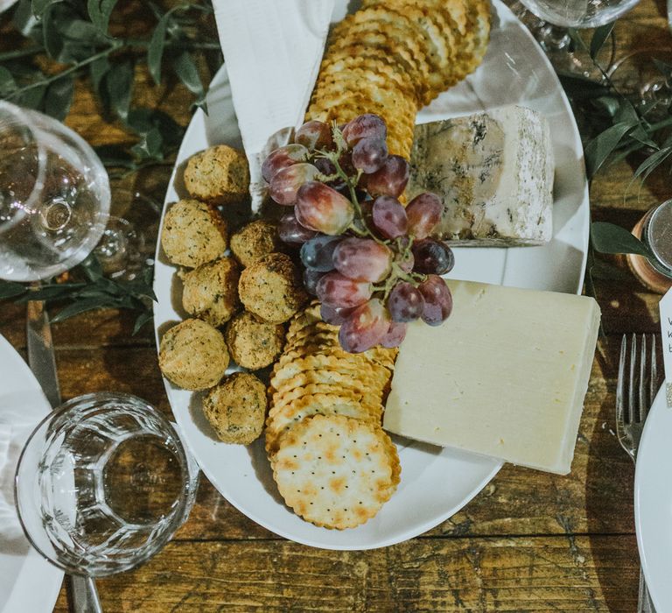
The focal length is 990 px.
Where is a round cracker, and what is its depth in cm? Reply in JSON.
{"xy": [336, 470], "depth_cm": 50.5}
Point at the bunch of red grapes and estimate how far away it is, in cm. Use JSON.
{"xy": [360, 231], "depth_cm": 46.3}
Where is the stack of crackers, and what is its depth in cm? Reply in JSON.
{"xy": [331, 426], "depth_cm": 49.9}
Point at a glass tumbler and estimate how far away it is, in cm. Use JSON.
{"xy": [104, 484], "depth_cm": 56.6}
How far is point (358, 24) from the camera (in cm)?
52.6
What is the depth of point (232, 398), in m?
0.515
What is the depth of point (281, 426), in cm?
50.9
